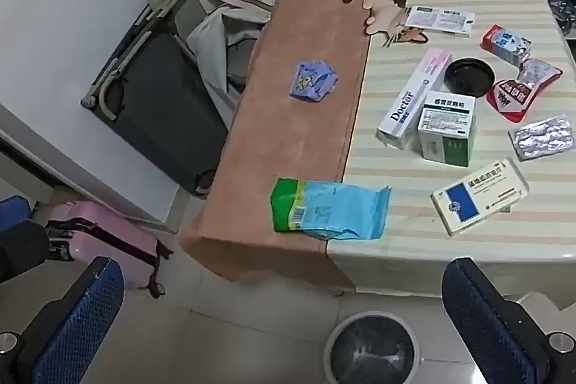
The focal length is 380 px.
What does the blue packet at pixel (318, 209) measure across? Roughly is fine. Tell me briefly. Best guess: 9cm.
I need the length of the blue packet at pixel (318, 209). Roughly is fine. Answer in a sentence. It comes to about 18cm.
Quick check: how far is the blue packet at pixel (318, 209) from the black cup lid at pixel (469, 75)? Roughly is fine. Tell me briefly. Looks like 37cm.
